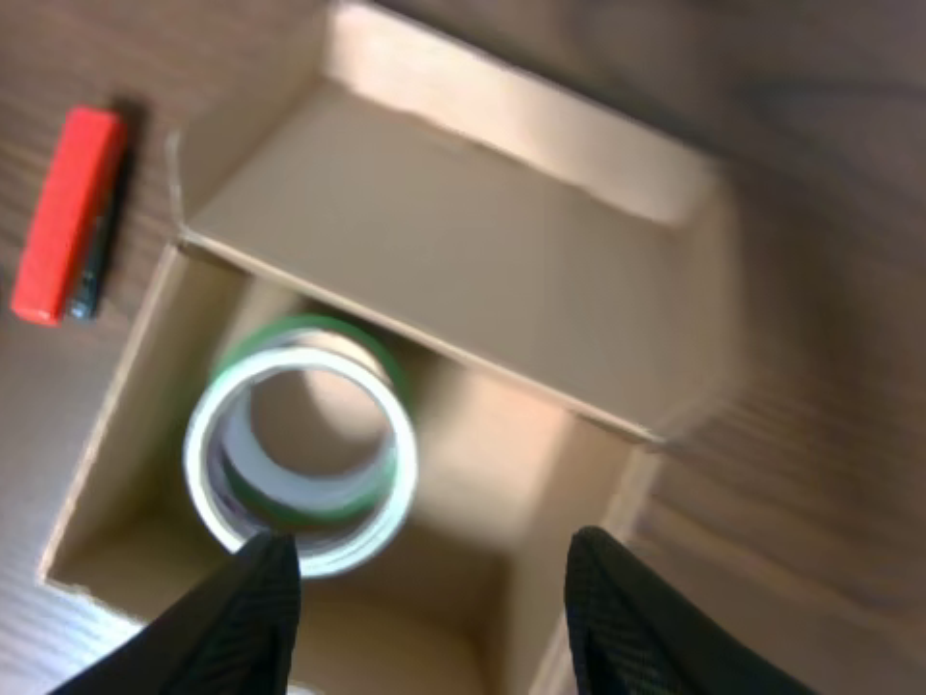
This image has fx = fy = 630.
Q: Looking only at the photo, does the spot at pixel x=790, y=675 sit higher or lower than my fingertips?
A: lower
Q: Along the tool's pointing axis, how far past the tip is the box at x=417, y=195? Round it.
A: 21 centimetres
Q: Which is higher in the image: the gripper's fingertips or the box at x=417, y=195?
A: the box at x=417, y=195
